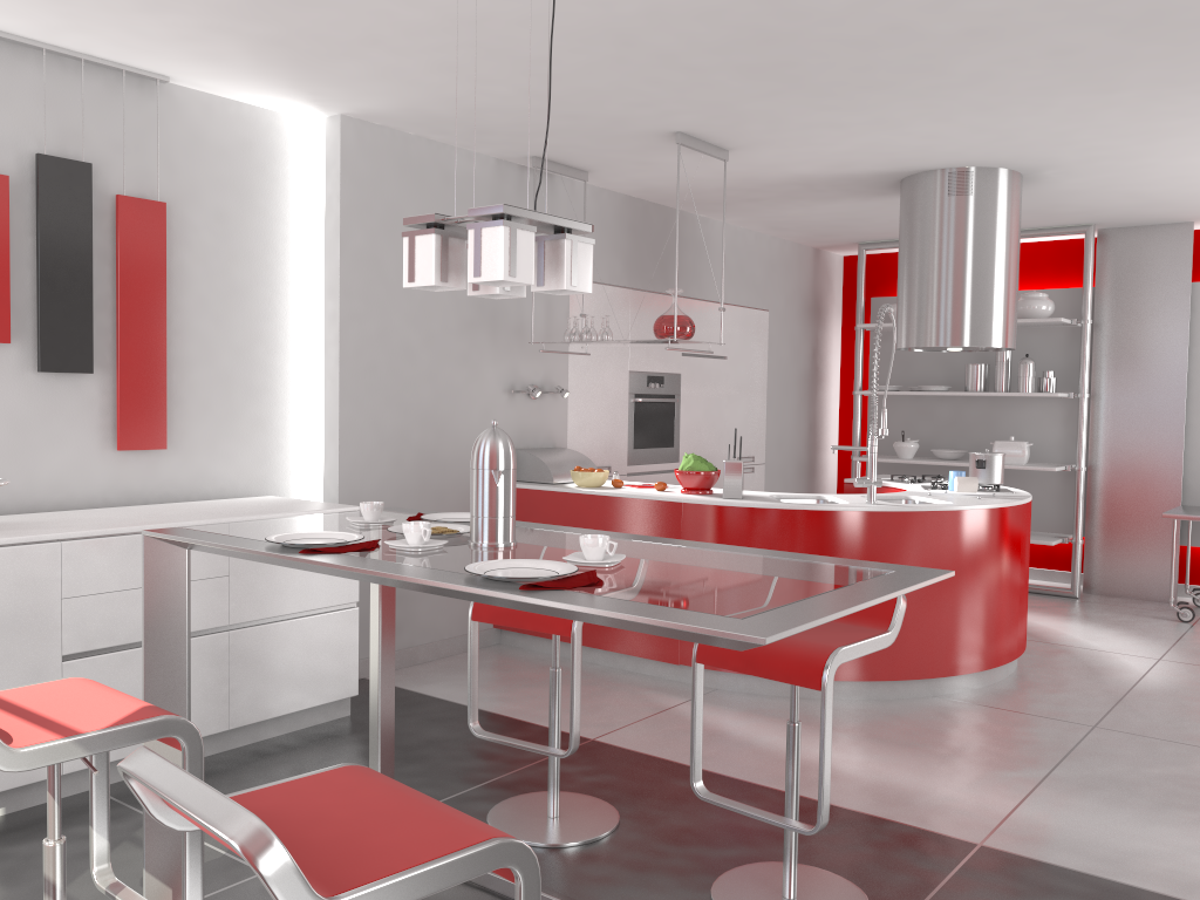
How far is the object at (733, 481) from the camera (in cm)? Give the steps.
Edge pixels: (733, 459), (733, 499)
Real size ~ 18.8 cm
Apparent size = 499 - 459 = 40 px
Focal length ~ 1040 px
Depth = focal length * real size / apparent size = 1040 * 18.8 / 40 = 488.8 cm
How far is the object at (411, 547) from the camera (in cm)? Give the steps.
Edge pixels: (384, 543), (447, 543)
Real size ~ 14.0 cm
Apparent size = 447 - 384 = 63 px
Depth = focal length * real size / apparent size = 1040 * 14.0 / 63 = 231.1 cm
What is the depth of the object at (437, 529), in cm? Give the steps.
Edge pixels: (388, 528), (470, 528)
Real size ~ 20.0 cm
Apparent size = 470 - 388 = 82 px
Depth = focal length * real size / apparent size = 1040 * 20.0 / 82 = 253.7 cm
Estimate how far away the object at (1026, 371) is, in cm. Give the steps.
Edge pixels: (1028, 354), (1027, 393)
Real size ~ 27.2 cm
Apparent size = sqrt((1028 - 1027)**2 + (393 - 354)**2) = 39 px
Depth = focal length * real size / apparent size = 1040 * 27.2 / 39 = 725.3 cm
